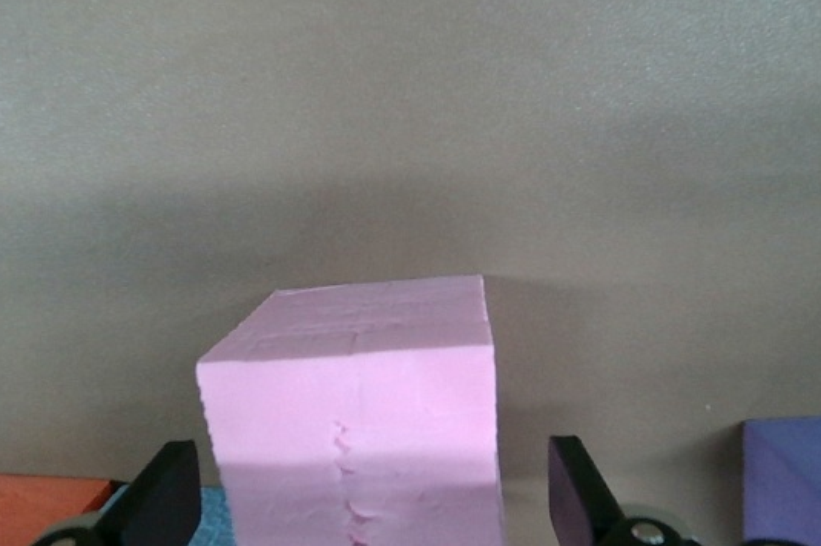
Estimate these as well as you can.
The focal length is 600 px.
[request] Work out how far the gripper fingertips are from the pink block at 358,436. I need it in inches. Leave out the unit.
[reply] 1.7
